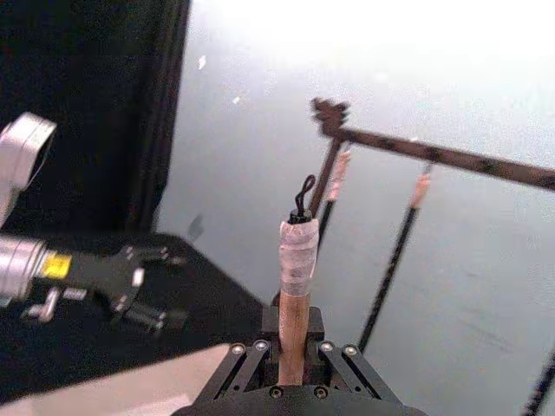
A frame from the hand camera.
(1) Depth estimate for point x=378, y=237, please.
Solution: Looks like 19.9 inches.
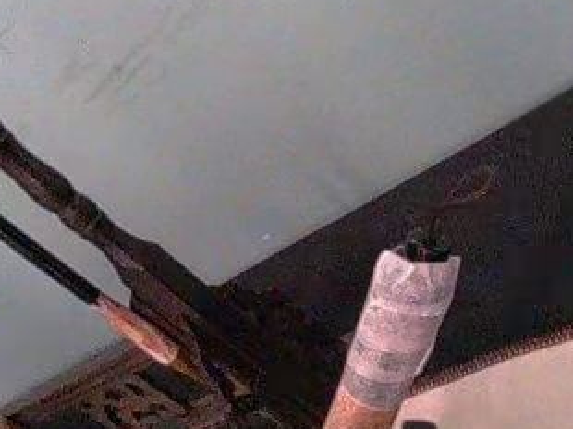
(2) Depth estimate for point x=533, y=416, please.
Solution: Looks like 10.4 inches.
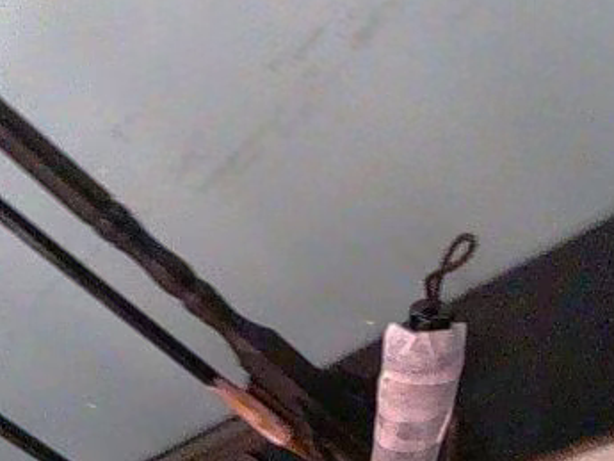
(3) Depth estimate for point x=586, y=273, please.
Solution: Looks like 14.4 inches.
